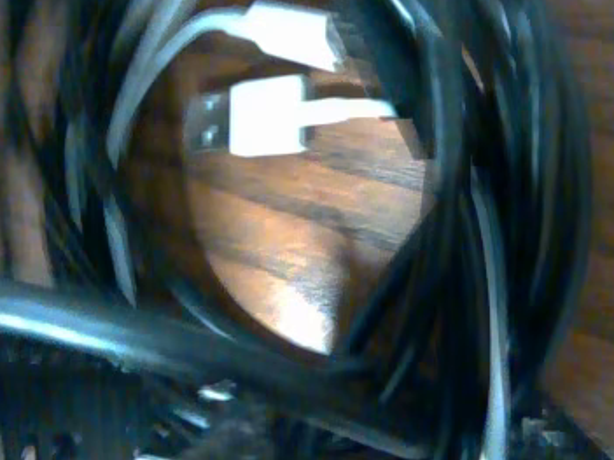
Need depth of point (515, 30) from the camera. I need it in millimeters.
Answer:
87 millimeters
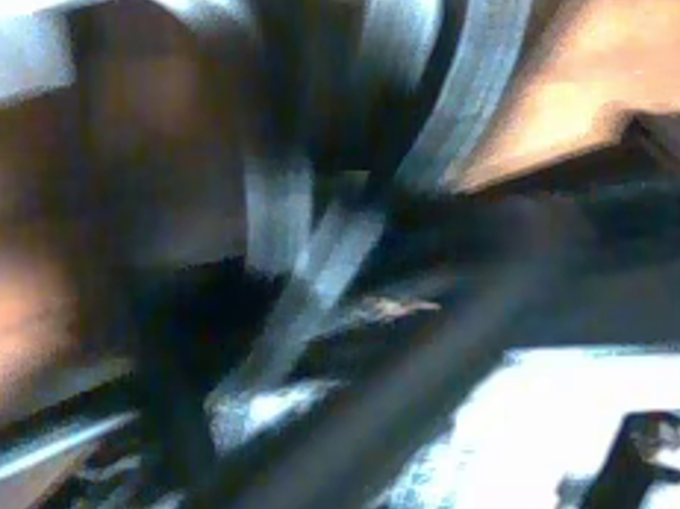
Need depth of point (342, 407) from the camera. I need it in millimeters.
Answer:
101 millimeters
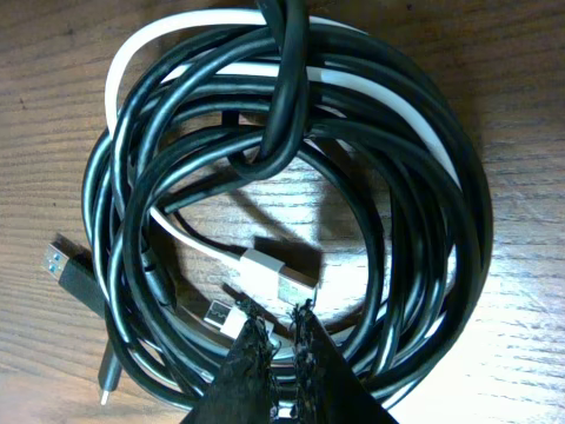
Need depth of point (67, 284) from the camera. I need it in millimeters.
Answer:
157 millimeters
